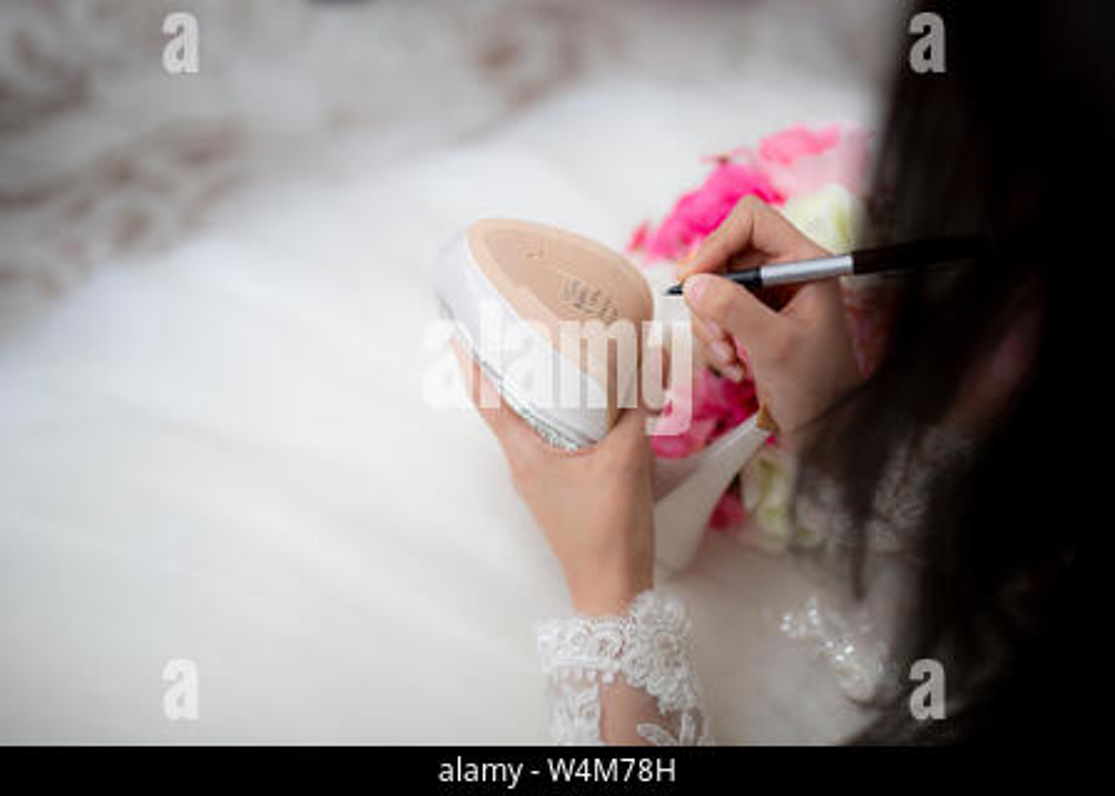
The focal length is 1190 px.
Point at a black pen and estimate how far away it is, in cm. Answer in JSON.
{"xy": [857, 262], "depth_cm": 48.6}
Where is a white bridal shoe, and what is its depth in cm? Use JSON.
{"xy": [576, 354], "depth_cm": 50.1}
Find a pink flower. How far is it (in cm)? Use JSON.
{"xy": [700, 212], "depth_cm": 58.9}
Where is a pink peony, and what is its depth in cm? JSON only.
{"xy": [815, 160], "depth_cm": 61.3}
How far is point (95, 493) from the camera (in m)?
0.56
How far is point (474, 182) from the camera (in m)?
0.70
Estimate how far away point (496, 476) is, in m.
0.58
